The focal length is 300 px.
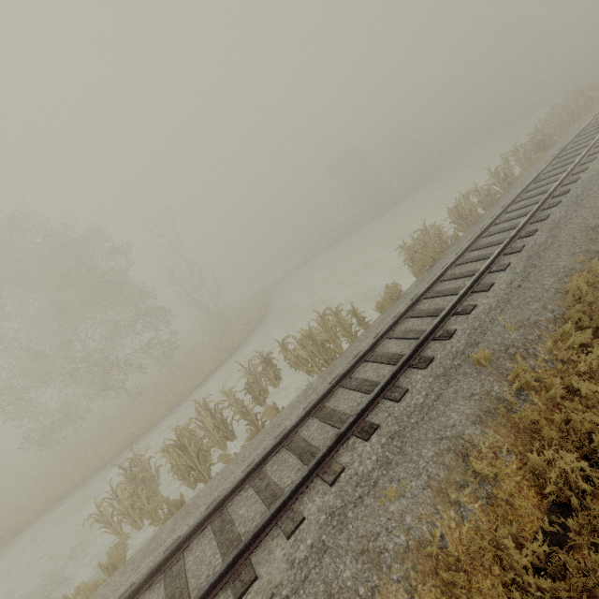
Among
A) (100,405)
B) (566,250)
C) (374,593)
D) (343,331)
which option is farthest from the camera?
(100,405)

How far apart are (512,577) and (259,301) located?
33.4m

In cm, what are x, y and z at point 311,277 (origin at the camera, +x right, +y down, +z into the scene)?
(129, -242, 3300)

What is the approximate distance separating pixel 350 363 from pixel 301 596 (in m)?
4.74

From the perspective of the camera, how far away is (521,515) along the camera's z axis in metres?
3.78

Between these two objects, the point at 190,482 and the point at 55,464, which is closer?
the point at 190,482

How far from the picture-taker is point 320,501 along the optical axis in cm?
491

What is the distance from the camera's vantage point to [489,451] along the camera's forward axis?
14.4ft

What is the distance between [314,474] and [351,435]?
0.99 m

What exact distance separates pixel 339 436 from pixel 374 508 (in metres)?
1.40

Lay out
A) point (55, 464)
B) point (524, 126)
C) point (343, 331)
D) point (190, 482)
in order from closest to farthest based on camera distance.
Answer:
point (190, 482) < point (343, 331) < point (55, 464) < point (524, 126)

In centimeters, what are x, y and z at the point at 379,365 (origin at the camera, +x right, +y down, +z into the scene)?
(200, 165, 748)

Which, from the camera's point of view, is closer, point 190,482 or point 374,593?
point 374,593

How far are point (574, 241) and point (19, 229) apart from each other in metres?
30.7

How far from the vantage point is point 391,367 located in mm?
7098

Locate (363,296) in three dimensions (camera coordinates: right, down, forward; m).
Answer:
(3.51, -0.18, 16.39)

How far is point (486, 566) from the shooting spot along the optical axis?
3363 mm

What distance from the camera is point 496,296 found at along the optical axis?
23.7 ft

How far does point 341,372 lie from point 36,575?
1260 cm

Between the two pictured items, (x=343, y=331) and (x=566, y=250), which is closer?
(x=566, y=250)

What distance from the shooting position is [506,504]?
388cm
